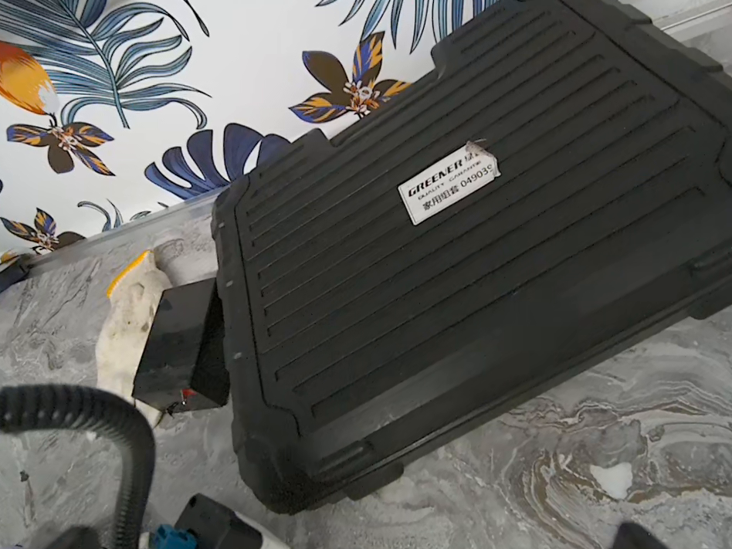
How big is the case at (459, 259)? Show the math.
Real span ≈ 35.9 cm
Opposite edges: (232, 415), (730, 75)
Span in the image = √((730 − 232)² + (415 − 75)²) = 603 px
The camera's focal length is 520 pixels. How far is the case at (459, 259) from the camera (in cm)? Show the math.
Depth = focal length × real span ÷ span in the image = 520 × 35.9 ÷ 603 = 31.0 cm
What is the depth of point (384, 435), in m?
0.300
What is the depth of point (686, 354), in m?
0.307
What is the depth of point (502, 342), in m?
0.284
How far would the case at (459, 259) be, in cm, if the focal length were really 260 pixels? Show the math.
Depth = focal length × real span ÷ span in the image = 260 × 35.9 ÷ 603 = 15.5 cm
